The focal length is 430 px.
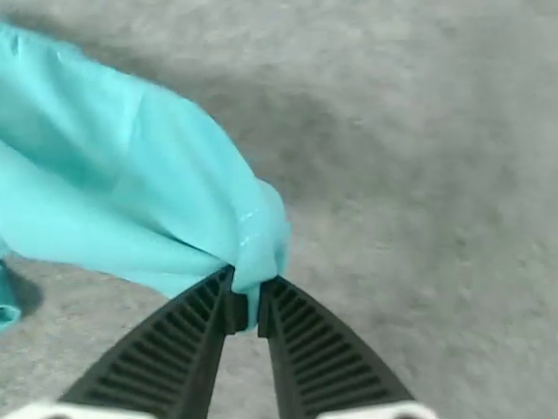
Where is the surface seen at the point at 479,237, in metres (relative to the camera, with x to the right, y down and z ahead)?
(0.120, 0.017, 0.262)

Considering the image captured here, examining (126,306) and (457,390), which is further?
(457,390)

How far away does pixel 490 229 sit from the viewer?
0.263 m

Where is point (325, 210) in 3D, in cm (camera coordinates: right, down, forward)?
(2.7, 0.1, 24.9)

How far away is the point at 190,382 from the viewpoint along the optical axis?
87 millimetres

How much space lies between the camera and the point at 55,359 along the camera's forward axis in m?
0.239

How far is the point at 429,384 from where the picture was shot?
269 mm

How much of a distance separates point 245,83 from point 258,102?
0.012m

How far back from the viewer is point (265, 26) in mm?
232

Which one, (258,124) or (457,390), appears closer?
(258,124)

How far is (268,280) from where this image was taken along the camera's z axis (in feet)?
0.430

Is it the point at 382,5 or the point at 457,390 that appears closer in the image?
the point at 382,5

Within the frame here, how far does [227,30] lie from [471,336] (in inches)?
9.00

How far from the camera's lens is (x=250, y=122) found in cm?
23.7

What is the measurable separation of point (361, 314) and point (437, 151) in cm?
10.5

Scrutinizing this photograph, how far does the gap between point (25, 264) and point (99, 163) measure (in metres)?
0.105

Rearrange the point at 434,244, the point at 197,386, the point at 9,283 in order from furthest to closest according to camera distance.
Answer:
the point at 434,244 > the point at 9,283 > the point at 197,386

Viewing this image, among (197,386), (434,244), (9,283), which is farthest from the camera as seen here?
(434,244)

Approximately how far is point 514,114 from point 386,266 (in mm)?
116

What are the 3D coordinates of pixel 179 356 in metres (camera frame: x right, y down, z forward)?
(-0.021, 0.031, 0.093)

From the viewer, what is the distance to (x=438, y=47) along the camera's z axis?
0.245 meters

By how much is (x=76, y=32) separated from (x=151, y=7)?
0.039 metres

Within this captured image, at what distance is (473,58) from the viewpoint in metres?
0.248
